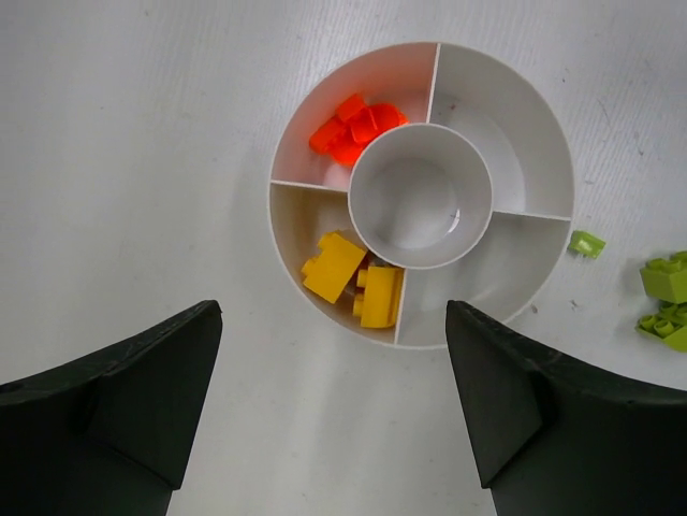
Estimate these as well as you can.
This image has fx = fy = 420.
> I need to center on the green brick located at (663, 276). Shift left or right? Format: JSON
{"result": "right"}
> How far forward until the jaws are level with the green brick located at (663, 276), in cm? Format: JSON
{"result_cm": 7.4}
